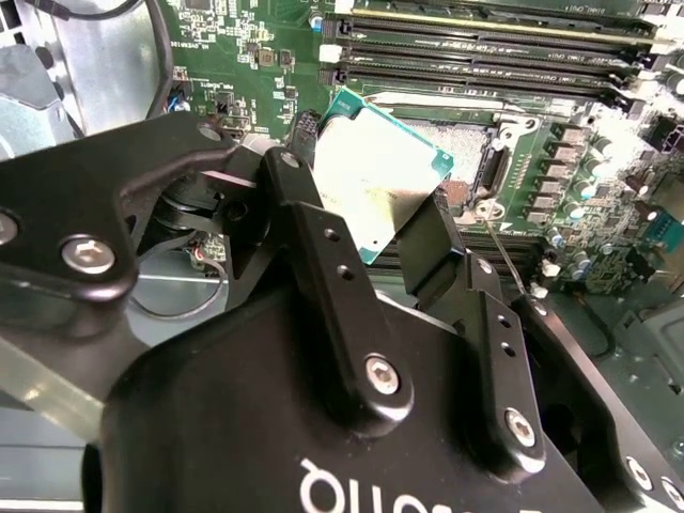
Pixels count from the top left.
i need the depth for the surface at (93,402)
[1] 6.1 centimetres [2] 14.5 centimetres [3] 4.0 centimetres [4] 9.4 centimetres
1

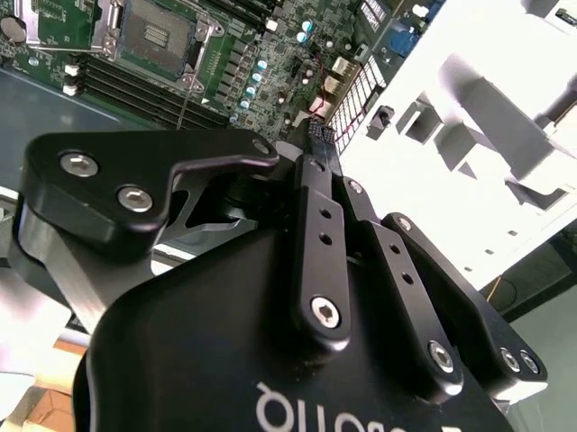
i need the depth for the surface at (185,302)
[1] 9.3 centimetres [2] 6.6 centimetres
2

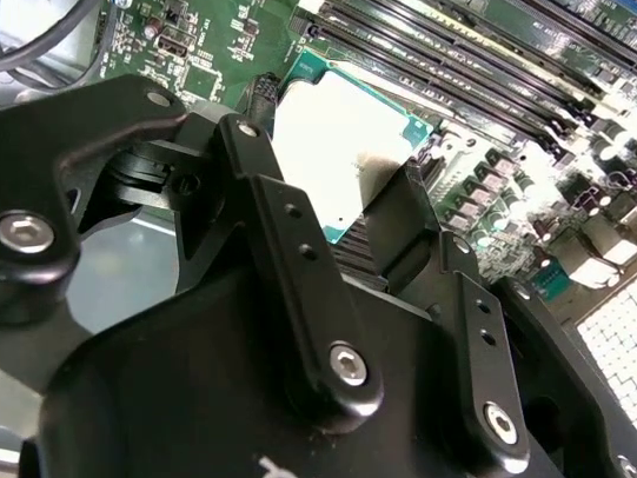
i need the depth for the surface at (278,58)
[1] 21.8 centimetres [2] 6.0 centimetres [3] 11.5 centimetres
1

